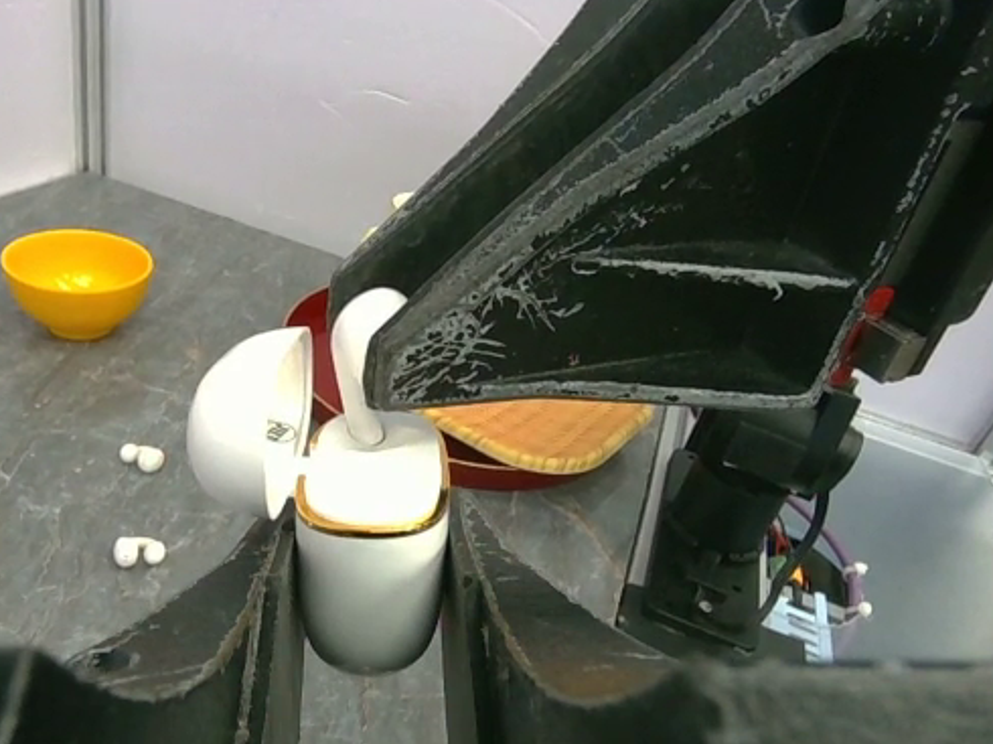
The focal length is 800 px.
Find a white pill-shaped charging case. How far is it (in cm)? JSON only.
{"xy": [363, 483], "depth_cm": 11.5}
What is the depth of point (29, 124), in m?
0.876
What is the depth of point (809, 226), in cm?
13.2
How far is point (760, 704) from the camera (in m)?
0.033
